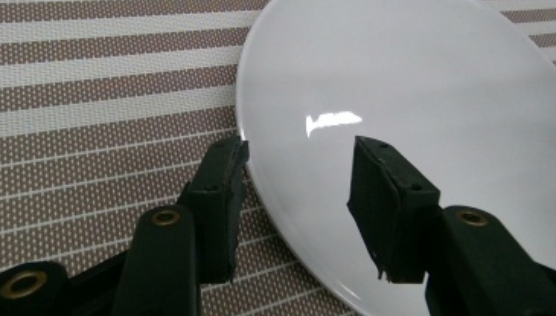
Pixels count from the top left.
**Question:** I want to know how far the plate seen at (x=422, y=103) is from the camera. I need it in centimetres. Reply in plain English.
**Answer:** The camera sees the plate seen at (x=422, y=103) at a depth of 18.5 cm.

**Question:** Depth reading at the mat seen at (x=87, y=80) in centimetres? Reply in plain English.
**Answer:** The mat seen at (x=87, y=80) sits 14.4 cm from the camera.

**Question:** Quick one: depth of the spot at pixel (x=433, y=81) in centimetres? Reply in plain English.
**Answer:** The spot at pixel (x=433, y=81) has a depth from the camera of 19.1 cm.

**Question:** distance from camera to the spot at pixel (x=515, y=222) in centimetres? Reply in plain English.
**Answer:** The spot at pixel (x=515, y=222) has a depth from the camera of 17.2 cm.

